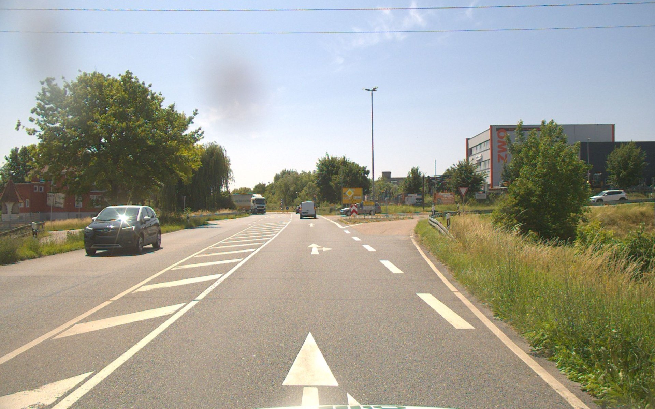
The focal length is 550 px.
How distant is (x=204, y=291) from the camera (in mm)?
9828

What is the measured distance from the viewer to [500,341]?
20.8 ft

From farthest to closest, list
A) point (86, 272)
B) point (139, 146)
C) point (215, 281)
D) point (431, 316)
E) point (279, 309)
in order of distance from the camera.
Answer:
point (139, 146), point (86, 272), point (215, 281), point (279, 309), point (431, 316)

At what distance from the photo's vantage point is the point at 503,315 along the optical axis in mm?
7044

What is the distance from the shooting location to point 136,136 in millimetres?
40879

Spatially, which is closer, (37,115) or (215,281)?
(215,281)

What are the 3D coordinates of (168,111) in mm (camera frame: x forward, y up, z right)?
(45786, 7066, -13704)

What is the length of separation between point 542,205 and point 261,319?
41094 mm

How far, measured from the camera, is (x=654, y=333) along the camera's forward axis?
3998mm

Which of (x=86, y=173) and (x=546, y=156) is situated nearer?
(x=86, y=173)

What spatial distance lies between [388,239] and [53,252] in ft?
42.6

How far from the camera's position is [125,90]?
43.1m

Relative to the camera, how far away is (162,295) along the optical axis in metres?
9.53

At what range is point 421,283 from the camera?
430 inches

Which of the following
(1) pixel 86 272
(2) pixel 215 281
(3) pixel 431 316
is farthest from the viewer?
(1) pixel 86 272

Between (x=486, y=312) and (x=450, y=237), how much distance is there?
10.2 m

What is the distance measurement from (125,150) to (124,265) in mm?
27730

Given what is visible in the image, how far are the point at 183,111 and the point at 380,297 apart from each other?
4526 centimetres

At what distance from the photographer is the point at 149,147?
4327cm

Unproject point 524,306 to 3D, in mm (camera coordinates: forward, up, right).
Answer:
(7056, -1291, 2457)

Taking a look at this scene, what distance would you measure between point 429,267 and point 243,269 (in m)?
4.52

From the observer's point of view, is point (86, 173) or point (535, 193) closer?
point (86, 173)

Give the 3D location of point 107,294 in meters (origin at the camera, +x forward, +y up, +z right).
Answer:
(9.49, -1.54, -3.88)
